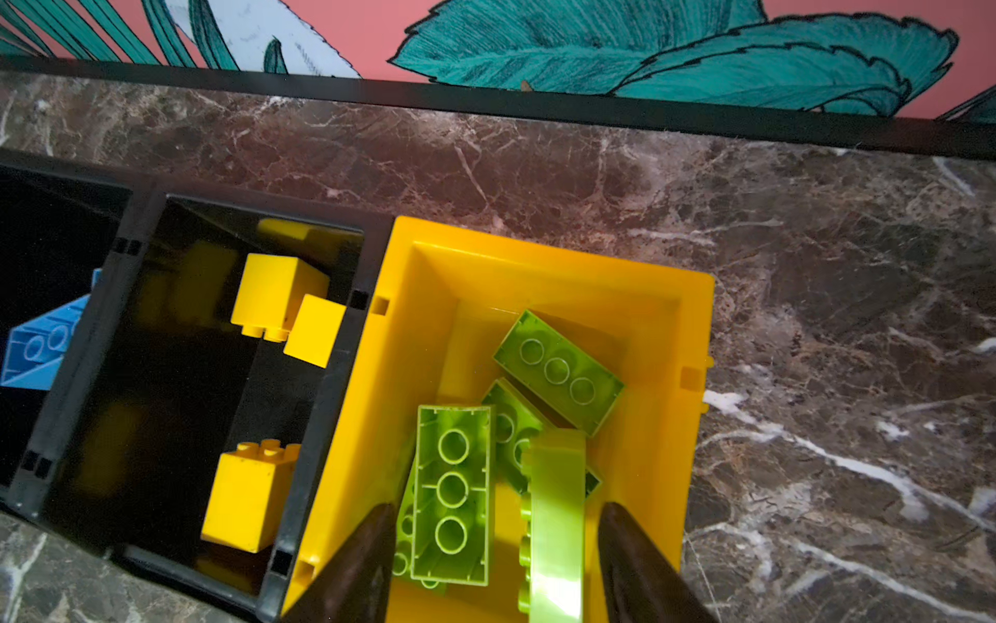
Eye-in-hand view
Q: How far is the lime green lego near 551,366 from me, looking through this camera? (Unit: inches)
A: About 7.2 inches.
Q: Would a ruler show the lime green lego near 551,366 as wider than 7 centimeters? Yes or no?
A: No.
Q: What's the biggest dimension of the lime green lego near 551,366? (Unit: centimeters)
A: About 6.3 centimeters.
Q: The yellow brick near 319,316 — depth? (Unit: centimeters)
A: About 18.5 centimeters.
